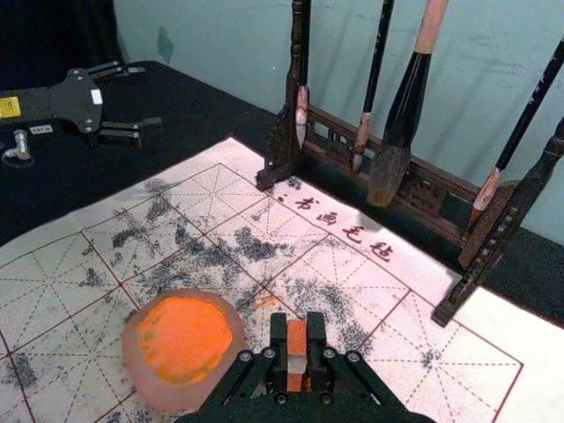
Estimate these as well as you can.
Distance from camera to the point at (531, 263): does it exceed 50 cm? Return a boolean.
false

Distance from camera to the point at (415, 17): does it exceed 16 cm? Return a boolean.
true

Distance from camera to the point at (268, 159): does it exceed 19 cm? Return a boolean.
true

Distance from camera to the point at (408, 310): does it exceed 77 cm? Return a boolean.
false

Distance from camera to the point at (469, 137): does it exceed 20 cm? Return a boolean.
true

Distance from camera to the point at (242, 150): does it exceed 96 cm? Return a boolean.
false

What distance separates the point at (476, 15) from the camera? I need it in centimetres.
32.9 cm

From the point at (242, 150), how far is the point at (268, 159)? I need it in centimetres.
10.0 cm

